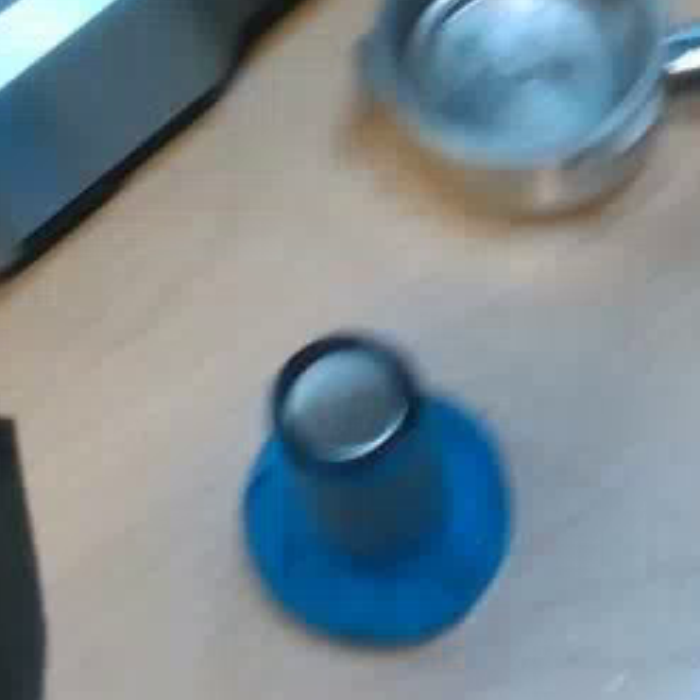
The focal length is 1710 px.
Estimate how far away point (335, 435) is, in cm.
27.0
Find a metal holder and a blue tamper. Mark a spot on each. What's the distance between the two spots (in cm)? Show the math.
Metal holder: pixel (517, 46), depth ≈ 36.4 cm
Blue tamper: pixel (372, 491), depth ≈ 27.6 cm
Offset in the image plane ≈ 7.9 cm
Depth offset = 36.4 − 27.6 = 8.8 cm
Straight-line distance = √(offset in the image plane² + depth offset²) = √(7.9² + 8.8²) = 11.8 cm
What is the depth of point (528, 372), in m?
0.350
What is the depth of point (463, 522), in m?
0.317
